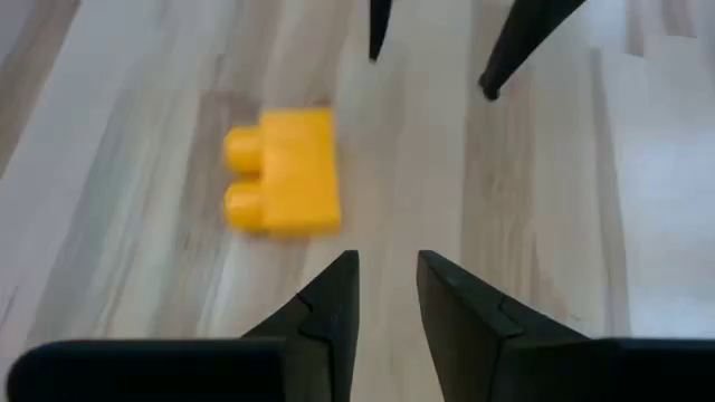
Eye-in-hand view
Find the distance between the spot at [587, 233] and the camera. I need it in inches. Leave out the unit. 8.8
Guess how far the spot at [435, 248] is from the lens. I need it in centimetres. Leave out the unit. 21.2
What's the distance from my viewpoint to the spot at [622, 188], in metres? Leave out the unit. 0.235
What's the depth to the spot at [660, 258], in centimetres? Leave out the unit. 22.4
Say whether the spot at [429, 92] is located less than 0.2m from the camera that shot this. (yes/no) No
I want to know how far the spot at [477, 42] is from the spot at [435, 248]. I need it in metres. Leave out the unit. 0.153
